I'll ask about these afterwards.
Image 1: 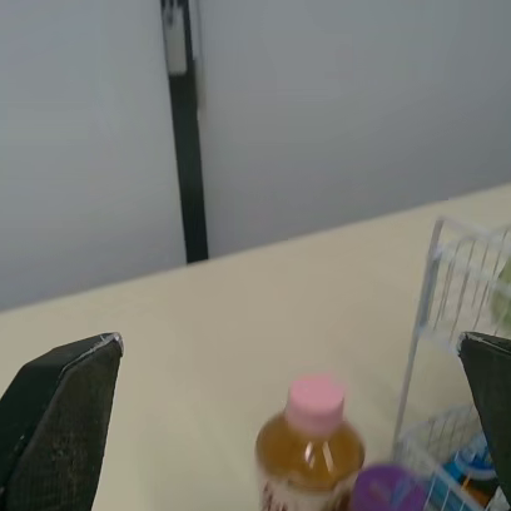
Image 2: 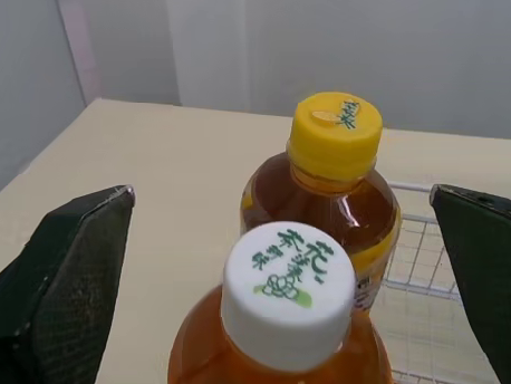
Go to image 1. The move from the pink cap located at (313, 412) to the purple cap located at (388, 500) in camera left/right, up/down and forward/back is 1.0 inches right, 1.0 inches down and 1.8 inches back.
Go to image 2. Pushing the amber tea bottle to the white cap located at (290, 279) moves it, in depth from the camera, closer
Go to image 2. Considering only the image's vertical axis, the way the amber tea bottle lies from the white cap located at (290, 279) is up.
